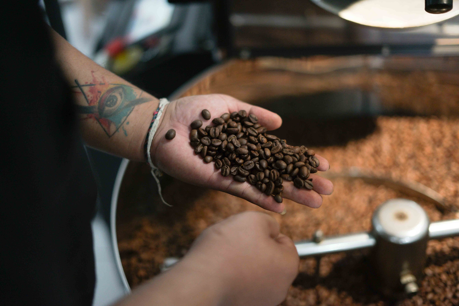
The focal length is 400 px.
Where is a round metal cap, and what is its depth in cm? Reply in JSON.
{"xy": [400, 221], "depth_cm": 44.2}
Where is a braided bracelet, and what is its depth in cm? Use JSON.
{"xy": [149, 141], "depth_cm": 45.1}
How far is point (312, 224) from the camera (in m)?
0.55
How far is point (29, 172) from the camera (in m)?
0.28
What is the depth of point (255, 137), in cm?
43.3
